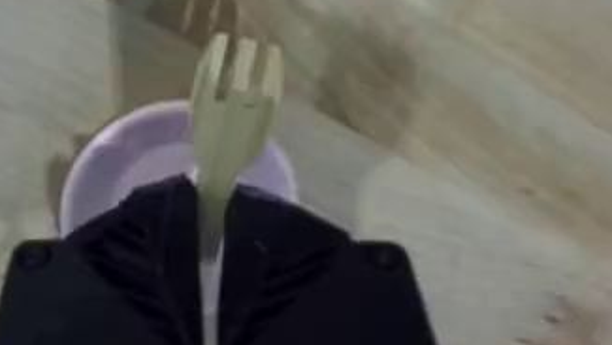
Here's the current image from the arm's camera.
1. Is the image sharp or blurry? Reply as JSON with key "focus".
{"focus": "blurry"}
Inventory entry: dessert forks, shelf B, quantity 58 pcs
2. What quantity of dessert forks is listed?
58 pcs
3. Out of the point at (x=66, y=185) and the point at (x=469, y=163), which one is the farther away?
The point at (x=469, y=163)
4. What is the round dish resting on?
a wood-grain surface
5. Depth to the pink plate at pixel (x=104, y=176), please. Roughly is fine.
Approx. 22 cm
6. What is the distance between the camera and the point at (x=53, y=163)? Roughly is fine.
Approx. 22 cm
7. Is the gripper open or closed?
closed on a fork
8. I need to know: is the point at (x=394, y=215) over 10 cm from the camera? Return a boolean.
True
